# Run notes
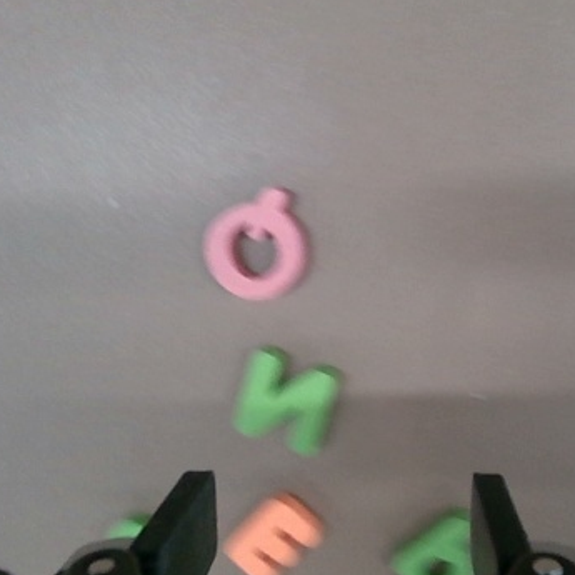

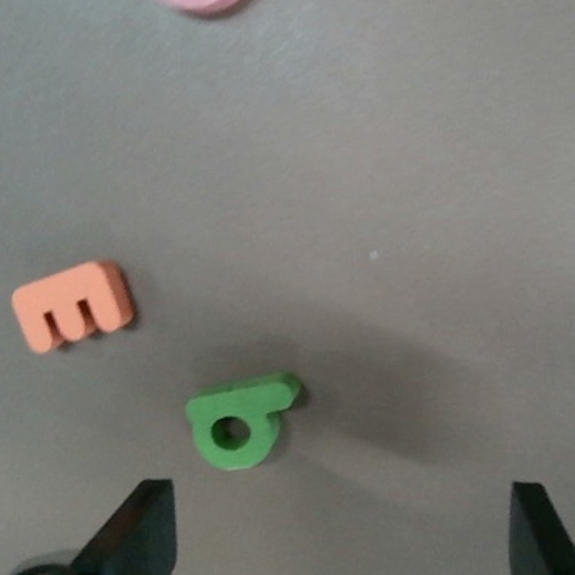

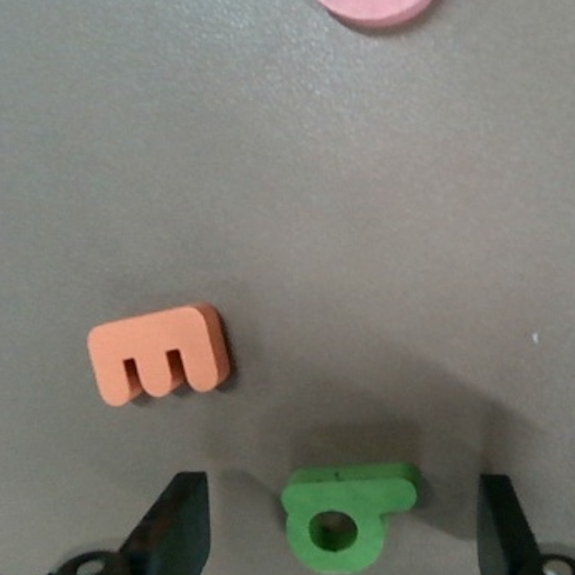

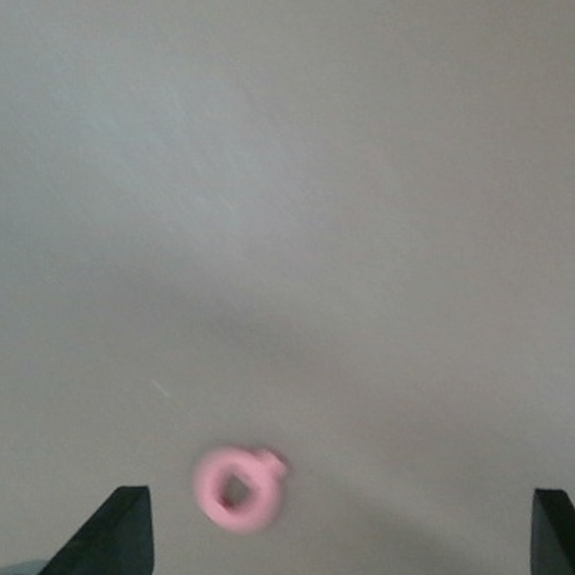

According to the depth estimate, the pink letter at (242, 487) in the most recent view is 28.2cm from the camera.
